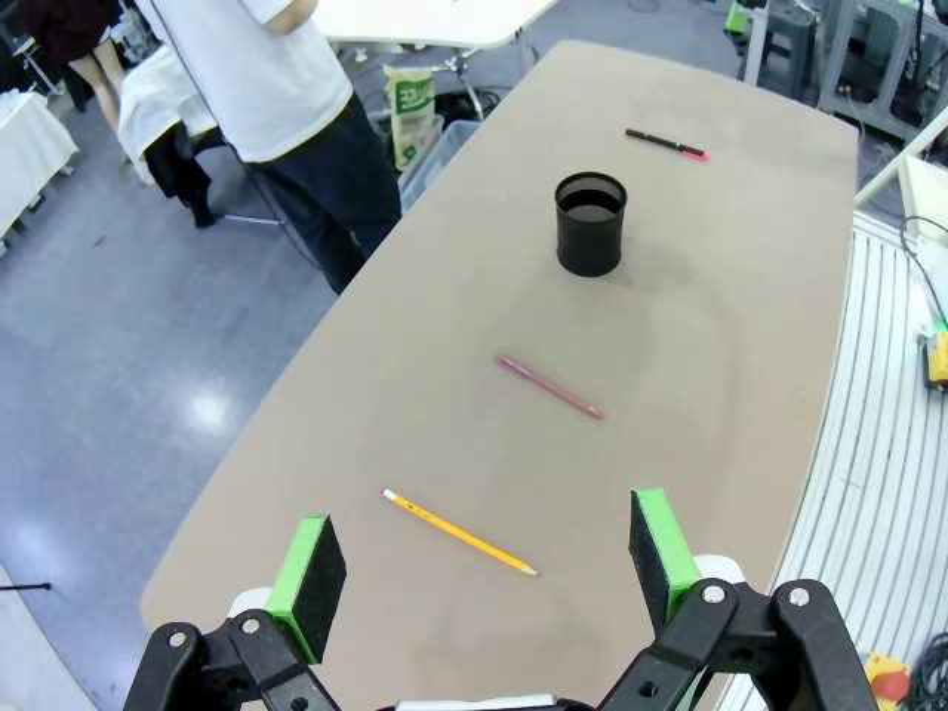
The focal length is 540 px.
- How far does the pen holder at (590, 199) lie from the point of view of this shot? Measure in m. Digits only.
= 0.621
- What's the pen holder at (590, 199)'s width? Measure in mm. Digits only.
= 73
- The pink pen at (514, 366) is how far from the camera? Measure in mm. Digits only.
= 603
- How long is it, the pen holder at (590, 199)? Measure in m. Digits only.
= 0.127
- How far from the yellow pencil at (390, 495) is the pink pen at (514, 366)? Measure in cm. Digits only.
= 19.8
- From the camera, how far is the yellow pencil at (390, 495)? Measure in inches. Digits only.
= 21.6
